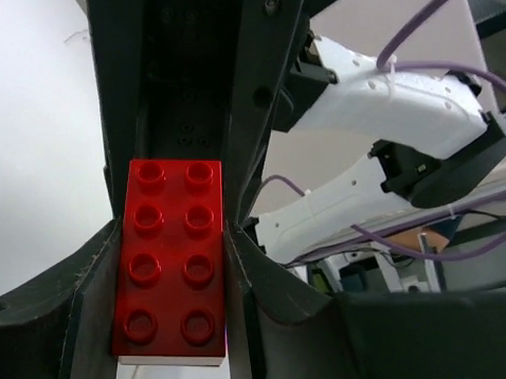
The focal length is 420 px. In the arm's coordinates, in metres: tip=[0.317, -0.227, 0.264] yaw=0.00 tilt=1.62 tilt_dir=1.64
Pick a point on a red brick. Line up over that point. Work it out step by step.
Red brick: at (170, 273)
Going straight down, the gripper lands at: (173, 229)
Error right in the picture ≈ -0.010 m
Error up in the picture ≈ -0.026 m
Picture right, in the arm's axes = (cos(yaw), sin(yaw)) = (cos(0.00), sin(0.00)) = (1.000, 0.000)
Picture up, in the arm's axes = (-sin(yaw), cos(yaw)) = (0.000, 1.000)
Move = error right · picture right + error up · picture up = -0.010 · (1.000, 0.000) + (-0.026) · (0.000, 1.000) = (-0.010, -0.026) m
Goal = tip + move = (0.317, -0.227) + (-0.010, -0.026) = (0.307, -0.253) m
Distance to move = √((-0.010)² + (-0.026)²) = 0.028 m
Lined up to begin with (within 0.02 m)? 0.028 ≥ 0.02, so no
